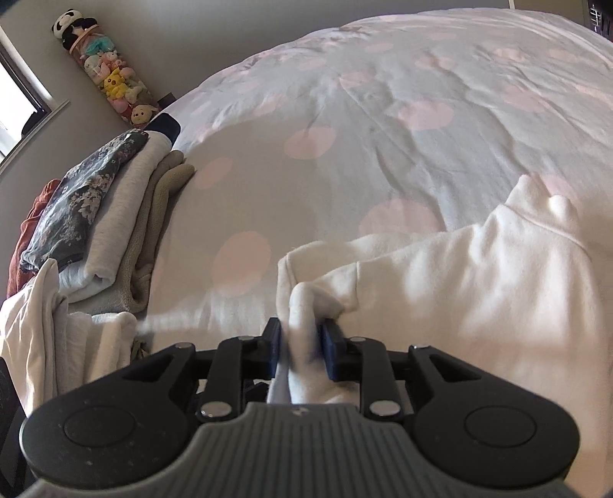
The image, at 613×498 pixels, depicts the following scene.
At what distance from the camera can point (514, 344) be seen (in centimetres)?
11.5

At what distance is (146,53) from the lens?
1294 millimetres

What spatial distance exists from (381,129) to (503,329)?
0.857ft

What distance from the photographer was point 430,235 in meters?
0.204

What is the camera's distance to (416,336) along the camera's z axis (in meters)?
0.146

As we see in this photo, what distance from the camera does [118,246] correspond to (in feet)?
0.925

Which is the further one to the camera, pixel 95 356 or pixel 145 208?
pixel 145 208

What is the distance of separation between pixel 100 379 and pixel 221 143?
44.9 centimetres

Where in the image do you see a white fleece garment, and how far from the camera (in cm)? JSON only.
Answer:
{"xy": [479, 287], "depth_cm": 14.5}

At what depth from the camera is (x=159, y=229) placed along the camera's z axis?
359 millimetres

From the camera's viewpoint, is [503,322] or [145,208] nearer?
[503,322]

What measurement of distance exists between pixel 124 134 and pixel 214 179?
188 millimetres

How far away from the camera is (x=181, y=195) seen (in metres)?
0.395

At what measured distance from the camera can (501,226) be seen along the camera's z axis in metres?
0.154

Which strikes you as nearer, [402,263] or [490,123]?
[402,263]

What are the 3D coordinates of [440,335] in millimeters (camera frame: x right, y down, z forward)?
(76, 42, 141)

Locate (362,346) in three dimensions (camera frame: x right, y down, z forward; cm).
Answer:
(2.1, 3.1, 9.5)

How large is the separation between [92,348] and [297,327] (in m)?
0.228
